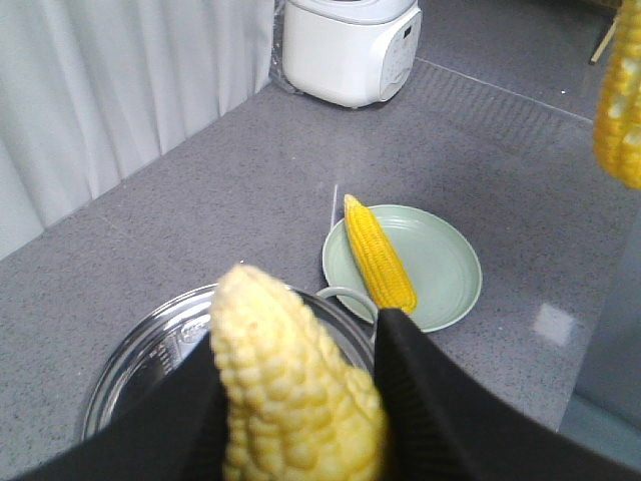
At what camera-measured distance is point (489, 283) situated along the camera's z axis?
25.22 inches

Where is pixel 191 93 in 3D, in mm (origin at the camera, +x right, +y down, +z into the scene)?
(-184, -195, 775)

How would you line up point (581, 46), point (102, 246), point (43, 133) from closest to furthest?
point (43, 133)
point (102, 246)
point (581, 46)

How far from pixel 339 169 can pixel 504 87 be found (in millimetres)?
413

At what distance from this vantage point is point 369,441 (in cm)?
9.4

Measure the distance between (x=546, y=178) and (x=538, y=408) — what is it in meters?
0.388

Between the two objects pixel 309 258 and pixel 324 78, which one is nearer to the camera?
pixel 309 258

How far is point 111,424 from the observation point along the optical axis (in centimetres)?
7.2

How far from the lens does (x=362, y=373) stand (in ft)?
0.337

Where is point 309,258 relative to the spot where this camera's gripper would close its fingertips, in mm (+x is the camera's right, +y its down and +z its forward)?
(0, 22, 532)

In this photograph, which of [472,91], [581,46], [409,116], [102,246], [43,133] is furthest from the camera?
[581,46]

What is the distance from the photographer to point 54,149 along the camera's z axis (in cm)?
61.9

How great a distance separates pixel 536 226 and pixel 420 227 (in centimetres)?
17.7

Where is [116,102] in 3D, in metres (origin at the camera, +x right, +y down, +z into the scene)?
(-0.259, -0.155, 0.668)

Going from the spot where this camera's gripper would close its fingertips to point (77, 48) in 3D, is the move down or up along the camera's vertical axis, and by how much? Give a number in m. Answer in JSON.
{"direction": "up", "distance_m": 0.220}

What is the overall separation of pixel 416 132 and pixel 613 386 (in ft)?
2.920

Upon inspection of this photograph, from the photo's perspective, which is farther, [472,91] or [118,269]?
[472,91]

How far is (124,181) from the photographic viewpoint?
72.8 cm

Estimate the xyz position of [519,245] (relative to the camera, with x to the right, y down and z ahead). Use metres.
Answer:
(0.290, 0.037, 0.688)

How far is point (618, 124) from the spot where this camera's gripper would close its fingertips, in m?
0.149

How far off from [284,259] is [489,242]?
28.4 centimetres

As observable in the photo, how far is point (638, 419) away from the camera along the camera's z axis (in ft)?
4.251

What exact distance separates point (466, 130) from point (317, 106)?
26.1 cm

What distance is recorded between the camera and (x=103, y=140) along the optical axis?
25.90 inches

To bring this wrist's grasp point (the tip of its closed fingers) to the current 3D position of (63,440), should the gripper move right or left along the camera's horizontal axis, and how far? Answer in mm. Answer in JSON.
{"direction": "left", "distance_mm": 238}

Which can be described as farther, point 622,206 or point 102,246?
point 622,206

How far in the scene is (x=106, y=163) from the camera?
2.249 ft
